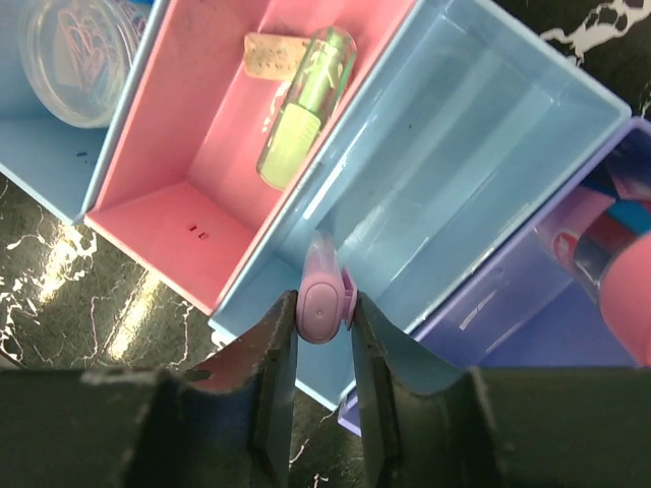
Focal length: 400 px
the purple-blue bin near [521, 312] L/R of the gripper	Right
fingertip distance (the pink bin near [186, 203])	121 mm
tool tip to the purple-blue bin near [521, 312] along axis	35 mm
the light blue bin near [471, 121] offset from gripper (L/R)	Right: 71 mm
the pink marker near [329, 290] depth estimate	120 mm
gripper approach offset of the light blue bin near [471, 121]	89 mm
